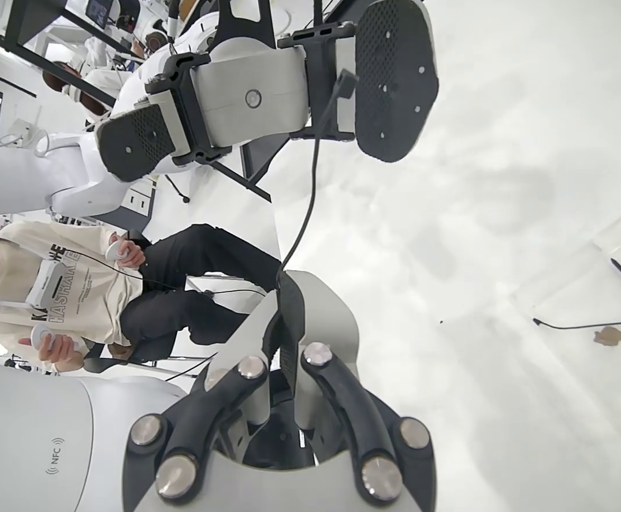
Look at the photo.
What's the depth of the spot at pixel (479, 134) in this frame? 25.2 centimetres.
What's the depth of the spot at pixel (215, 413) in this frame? 6.6 centimetres.
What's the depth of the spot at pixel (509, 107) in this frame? 24.0 centimetres.
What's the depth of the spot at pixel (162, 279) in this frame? 83.1 centimetres.
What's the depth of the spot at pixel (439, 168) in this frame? 26.7 centimetres.
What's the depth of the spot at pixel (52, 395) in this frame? 29.4 centimetres.
